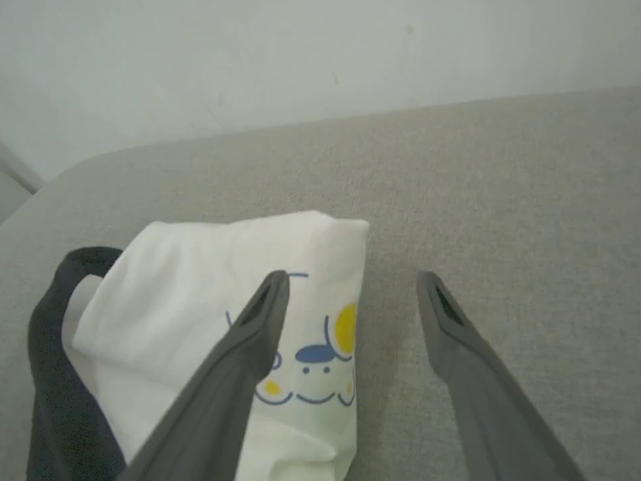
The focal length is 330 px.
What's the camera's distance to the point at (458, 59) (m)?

~0.435 meters

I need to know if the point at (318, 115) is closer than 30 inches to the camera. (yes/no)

yes

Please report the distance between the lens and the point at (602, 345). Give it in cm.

~14.2 centimeters

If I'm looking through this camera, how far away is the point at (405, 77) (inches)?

~18.8 inches

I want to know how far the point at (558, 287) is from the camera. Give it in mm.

~165 millimeters

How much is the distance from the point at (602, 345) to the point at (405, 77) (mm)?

~447 millimeters

